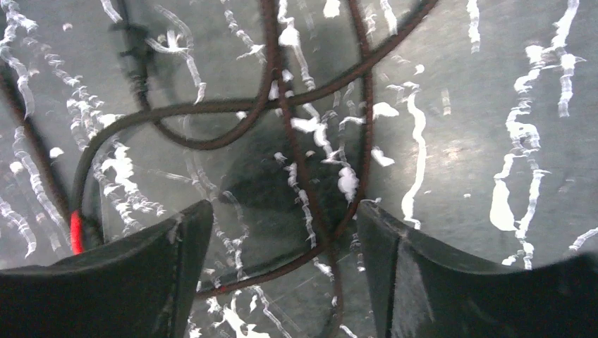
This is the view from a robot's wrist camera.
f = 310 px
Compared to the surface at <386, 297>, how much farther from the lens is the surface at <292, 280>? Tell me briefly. 6.9 cm behind.
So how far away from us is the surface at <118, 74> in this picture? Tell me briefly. Estimated at 14.2 cm.
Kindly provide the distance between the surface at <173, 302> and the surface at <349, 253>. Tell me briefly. Around 9.2 cm, point to point.
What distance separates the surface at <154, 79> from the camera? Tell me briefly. The camera is 14.1 cm from the surface at <154, 79>.
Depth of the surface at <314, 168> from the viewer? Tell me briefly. Roughly 14.8 cm.
